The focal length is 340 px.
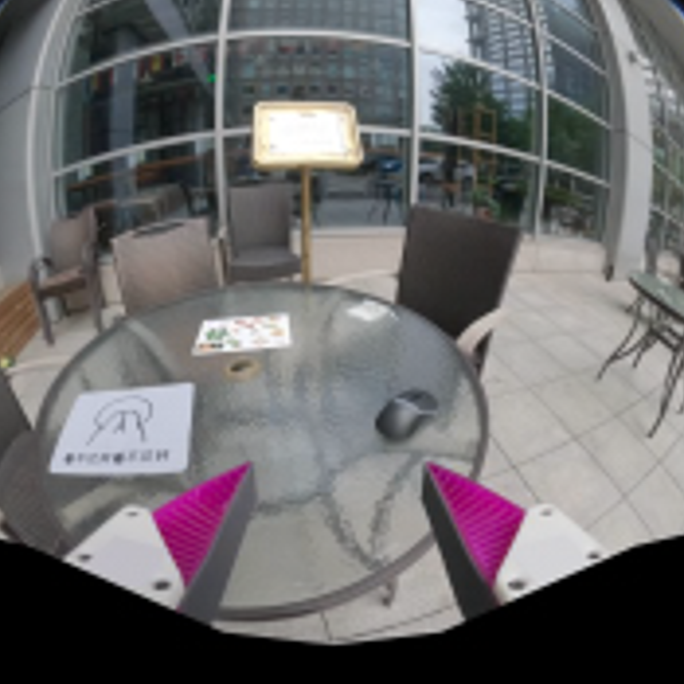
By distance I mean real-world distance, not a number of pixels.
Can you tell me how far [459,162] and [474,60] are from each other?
1.242 meters

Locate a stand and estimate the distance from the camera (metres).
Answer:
(306, 142), 1.169 metres

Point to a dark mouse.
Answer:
(404, 412)

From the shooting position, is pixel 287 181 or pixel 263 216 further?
pixel 287 181

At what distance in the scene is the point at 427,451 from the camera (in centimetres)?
47.8

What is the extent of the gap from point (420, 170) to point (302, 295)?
270.0cm

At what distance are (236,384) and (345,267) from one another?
108.02 inches

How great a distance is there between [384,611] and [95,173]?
3.878 m

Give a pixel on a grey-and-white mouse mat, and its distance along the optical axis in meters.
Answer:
(127, 435), 0.466 meters

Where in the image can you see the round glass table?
[287, 525]

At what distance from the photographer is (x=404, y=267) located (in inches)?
59.00

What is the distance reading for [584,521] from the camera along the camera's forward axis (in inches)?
38.84

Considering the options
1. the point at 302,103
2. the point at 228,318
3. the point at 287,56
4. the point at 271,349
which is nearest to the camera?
the point at 271,349

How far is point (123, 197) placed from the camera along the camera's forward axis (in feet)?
8.451

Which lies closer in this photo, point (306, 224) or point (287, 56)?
point (306, 224)

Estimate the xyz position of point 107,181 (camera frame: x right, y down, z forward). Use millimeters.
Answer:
(-2270, -1549, 2448)

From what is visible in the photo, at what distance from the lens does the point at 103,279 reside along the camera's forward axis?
8.782 feet

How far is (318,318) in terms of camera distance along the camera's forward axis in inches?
32.86

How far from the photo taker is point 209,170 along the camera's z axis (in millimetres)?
2663

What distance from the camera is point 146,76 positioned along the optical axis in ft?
6.459

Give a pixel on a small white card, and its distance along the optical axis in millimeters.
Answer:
[244, 334], 759 millimeters

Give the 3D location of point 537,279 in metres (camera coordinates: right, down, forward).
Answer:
(2.280, -0.715, 3.469)
